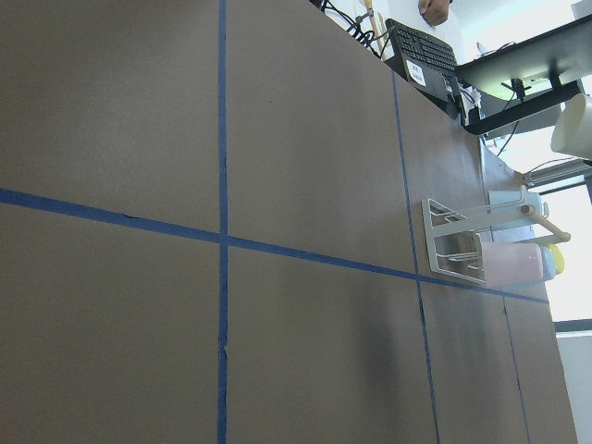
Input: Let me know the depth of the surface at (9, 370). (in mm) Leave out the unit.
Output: 271
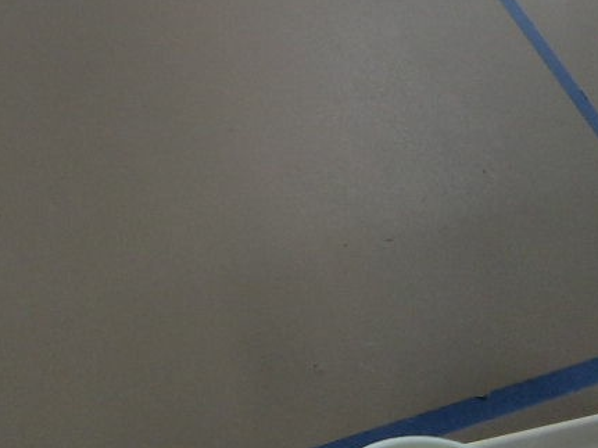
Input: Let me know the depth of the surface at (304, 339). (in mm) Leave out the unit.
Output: 269
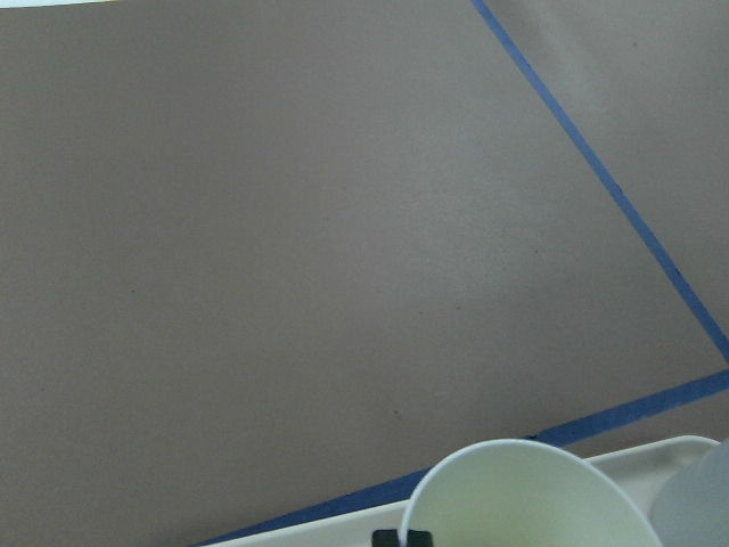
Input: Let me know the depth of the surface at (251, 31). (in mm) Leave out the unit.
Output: 407
